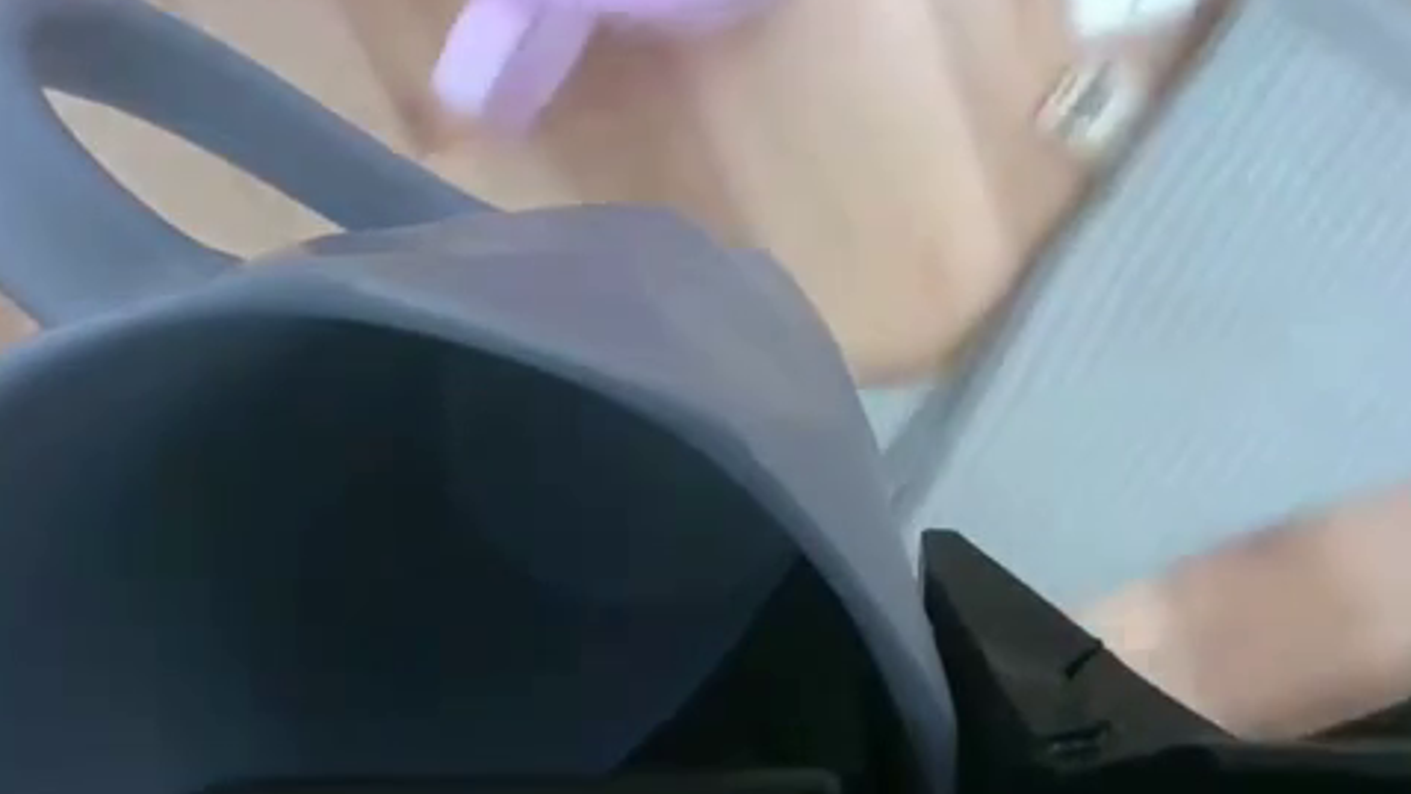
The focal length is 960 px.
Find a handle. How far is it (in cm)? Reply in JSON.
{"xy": [518, 36], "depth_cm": 20.3}
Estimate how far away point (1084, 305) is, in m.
0.283
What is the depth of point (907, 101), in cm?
28.0
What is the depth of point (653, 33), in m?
0.276
